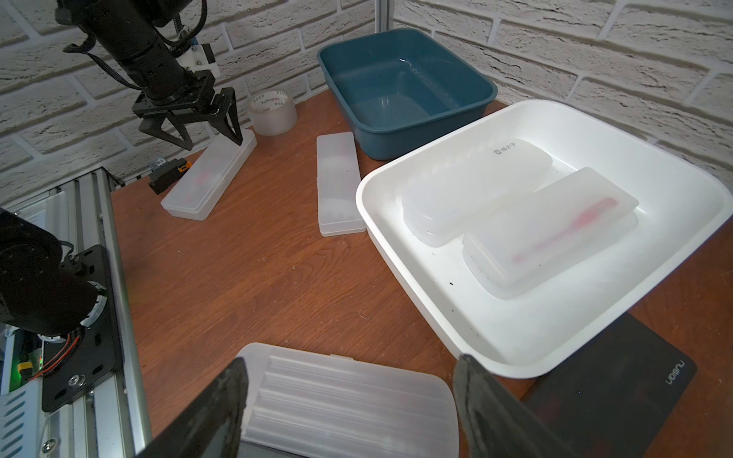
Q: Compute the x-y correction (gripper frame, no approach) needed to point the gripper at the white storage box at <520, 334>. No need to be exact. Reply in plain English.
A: It's 0.17 m to the right and 0.13 m down.
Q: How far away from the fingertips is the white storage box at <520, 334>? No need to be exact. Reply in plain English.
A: That's about 0.25 m.
